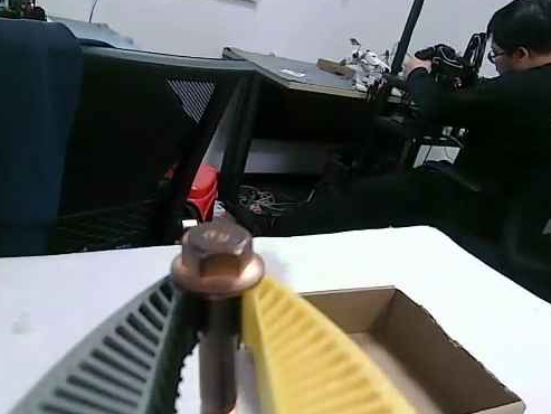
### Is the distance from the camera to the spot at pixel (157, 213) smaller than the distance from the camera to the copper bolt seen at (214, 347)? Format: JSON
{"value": false}

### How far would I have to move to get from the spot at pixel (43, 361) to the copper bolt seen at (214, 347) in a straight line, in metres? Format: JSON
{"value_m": 0.296}

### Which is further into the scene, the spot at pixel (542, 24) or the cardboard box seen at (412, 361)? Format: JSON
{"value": "spot at pixel (542, 24)"}

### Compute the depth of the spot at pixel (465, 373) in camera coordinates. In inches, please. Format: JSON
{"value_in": 16.4}

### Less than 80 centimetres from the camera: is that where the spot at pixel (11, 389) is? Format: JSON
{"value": true}

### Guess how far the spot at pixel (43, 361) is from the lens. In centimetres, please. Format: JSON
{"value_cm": 36.2}

